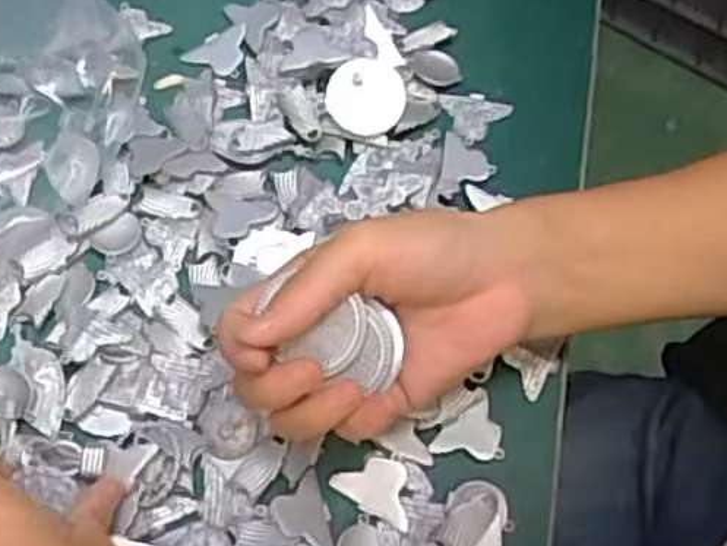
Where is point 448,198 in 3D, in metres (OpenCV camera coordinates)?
(0.040, -0.035, 0.440)

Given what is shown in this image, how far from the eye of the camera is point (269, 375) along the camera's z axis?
0.326m

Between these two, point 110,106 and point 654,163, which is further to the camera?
point 654,163

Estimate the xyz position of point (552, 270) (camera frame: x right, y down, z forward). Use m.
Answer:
(0.072, -0.001, 0.358)

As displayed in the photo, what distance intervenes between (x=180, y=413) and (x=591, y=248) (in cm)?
18.2

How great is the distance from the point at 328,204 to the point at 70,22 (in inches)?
6.80

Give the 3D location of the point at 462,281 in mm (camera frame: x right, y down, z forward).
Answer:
(36, 3, 340)

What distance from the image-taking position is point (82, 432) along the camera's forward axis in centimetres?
39.5

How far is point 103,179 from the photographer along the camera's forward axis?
437mm

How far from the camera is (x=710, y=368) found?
0.577 metres

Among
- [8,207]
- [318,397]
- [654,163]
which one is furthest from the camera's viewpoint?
[654,163]

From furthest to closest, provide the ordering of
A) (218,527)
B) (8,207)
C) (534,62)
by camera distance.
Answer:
(534,62) → (8,207) → (218,527)

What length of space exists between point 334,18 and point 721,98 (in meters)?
1.071

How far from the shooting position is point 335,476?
0.389 metres

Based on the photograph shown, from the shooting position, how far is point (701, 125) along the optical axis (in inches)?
55.65

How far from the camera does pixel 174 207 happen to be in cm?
43.9

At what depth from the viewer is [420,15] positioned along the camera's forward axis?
491mm

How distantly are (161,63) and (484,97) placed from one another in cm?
16.8

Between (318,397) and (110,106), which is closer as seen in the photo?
(318,397)

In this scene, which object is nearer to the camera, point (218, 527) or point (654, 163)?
point (218, 527)

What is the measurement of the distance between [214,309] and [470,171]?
139 mm

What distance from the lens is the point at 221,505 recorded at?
0.383 m

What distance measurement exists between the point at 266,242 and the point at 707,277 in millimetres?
191
